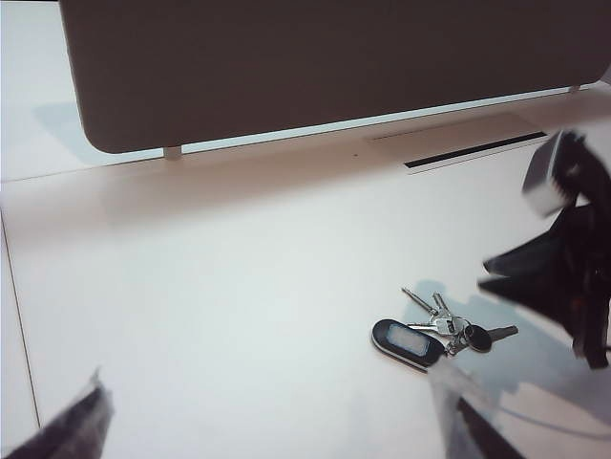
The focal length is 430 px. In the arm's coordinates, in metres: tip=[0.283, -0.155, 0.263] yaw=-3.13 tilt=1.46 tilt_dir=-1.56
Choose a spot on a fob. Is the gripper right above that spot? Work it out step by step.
Fob: pixel (408, 344)
Going straight down, the gripper lands: below the image
Offset right in the image ≈ 0.111 m
Offset up in the image ≈ 0.205 m
Image right, in the arm's axes = (cos(yaw), sin(yaw)) = (cos(-3.13), sin(-3.13)) = (-1.000, -0.012)
Image up, in the arm's axes = (-sin(yaw), cos(yaw)) = (0.012, -1.000)
Move = offset right · image right + offset up · image up = 0.111 · (-1.000, -0.012) + 0.205 · (0.012, -1.000) = (-0.109, -0.206) m
Target = tip + move = (0.283, -0.155) + (-0.109, -0.206) = (0.174, -0.361) m
Length of the move = √((-0.109)² + (-0.206)²) = 0.233 m
Lined up (within 0.02 m)? 0.233 ≥ 0.02, so no
